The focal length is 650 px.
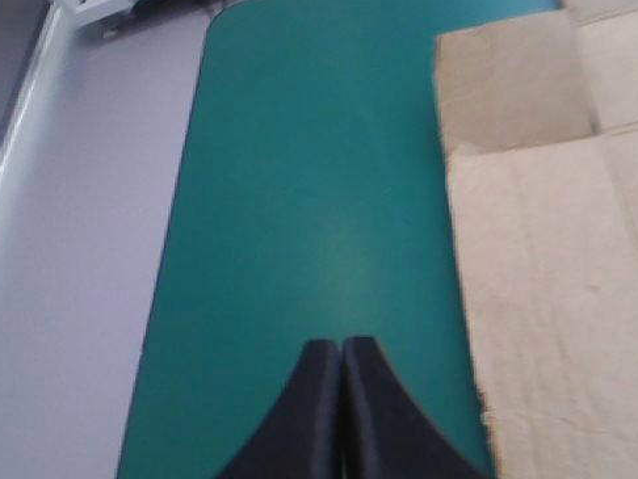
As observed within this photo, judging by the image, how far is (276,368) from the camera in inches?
16.21

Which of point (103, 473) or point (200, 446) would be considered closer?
point (200, 446)

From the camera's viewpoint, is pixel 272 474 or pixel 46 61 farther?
pixel 46 61

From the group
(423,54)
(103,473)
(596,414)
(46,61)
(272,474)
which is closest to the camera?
(272,474)

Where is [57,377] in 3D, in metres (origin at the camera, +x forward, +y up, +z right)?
(1.444, -0.298, -0.567)

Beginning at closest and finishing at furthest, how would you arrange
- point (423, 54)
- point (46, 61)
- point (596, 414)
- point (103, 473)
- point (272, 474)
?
point (272, 474) → point (596, 414) → point (423, 54) → point (103, 473) → point (46, 61)

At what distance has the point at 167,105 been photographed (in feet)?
5.80

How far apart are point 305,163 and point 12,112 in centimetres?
181.8

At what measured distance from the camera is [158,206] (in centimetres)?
157.7

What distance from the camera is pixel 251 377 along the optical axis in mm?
416

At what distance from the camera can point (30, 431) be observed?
140.5 cm

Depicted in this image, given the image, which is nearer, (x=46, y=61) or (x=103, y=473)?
(x=103, y=473)

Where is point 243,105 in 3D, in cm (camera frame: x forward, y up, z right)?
(55.2, 11.5, -6.4)

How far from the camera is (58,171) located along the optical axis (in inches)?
71.56

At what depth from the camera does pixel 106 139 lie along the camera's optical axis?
1.80 m

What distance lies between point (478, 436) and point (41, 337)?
54.71 inches

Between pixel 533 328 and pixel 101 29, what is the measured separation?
6.810ft

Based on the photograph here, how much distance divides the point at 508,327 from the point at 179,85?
62.40 inches

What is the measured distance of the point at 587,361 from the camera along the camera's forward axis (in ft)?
1.10

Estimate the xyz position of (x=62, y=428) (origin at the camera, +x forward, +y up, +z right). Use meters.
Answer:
(1.374, -0.388, -0.526)

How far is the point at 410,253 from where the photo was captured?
0.41 m

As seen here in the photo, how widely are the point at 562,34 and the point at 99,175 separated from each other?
149.9cm

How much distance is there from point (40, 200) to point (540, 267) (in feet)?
5.49
